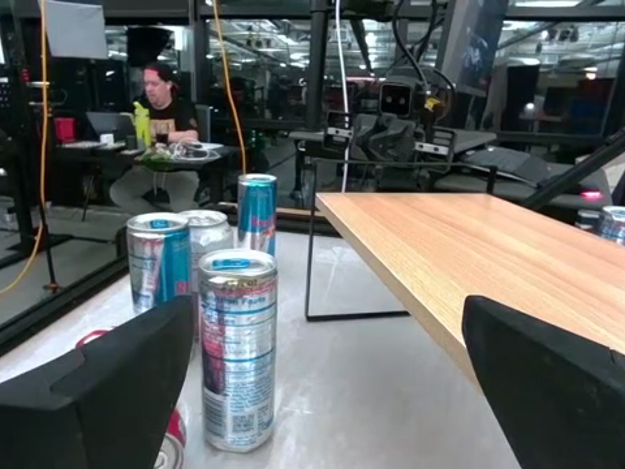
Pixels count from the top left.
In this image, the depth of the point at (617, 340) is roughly 18.5 centimeters.
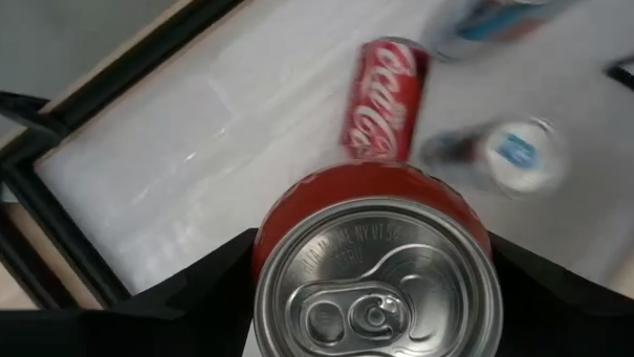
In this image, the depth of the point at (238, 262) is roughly 8.0 centimeters.
